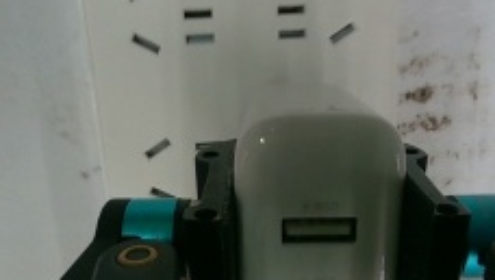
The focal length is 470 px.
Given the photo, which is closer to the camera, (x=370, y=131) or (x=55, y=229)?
(x=370, y=131)

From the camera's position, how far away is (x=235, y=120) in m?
0.134

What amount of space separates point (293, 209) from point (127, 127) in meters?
0.064

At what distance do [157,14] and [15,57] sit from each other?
55 millimetres

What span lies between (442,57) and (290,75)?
6.7 centimetres

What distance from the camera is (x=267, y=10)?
13.0cm

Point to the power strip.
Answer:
[235, 18]

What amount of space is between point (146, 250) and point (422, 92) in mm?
127

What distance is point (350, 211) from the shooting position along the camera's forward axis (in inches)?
3.35

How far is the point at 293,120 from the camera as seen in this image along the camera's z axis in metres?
0.083

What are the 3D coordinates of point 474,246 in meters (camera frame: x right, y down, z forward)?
(0.041, 0.019, 0.082)

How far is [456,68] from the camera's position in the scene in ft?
0.556

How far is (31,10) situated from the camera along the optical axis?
0.150 meters

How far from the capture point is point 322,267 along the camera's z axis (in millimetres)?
88

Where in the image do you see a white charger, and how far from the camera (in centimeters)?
(320, 235), 8.6 centimeters

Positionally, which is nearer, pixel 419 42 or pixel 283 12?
pixel 283 12

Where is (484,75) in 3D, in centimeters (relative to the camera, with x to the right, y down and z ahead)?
(8.7, -2.4, 17.1)

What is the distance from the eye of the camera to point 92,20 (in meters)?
0.126

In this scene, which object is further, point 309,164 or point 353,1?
point 353,1
